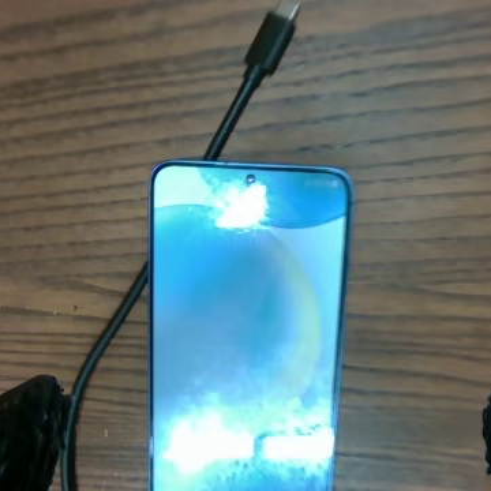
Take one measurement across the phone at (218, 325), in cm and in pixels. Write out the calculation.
Actual span ≈ 7.4 cm
Edges: (151, 325), (343, 326)
Span in the image = √((343 − 151)² + (326 − 325)²) = 192 px
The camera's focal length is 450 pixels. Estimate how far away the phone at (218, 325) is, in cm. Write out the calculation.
Distance from the camera = focal length × actual span ÷ span in the image = 450 × 7.4 ÷ 192 = 17.3 cm
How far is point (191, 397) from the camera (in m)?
0.17
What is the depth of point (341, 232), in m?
0.17
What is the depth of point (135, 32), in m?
0.17
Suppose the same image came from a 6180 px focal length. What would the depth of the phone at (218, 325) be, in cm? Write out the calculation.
Distance from the camera = focal length × actual span ÷ span in the image = 6180 × 7.4 ÷ 192 = 238.2 cm
